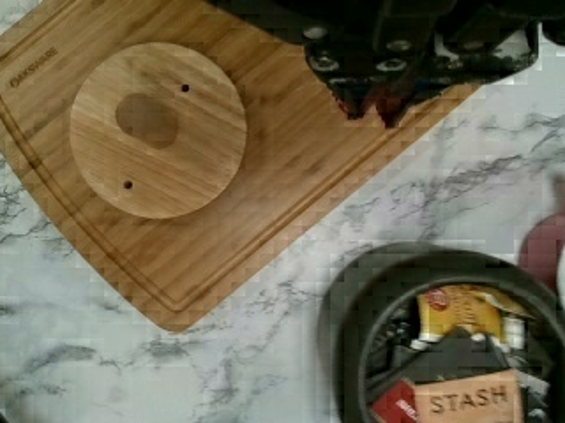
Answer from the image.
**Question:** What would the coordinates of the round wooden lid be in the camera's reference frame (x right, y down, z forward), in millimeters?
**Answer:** [-94, -75, 440]

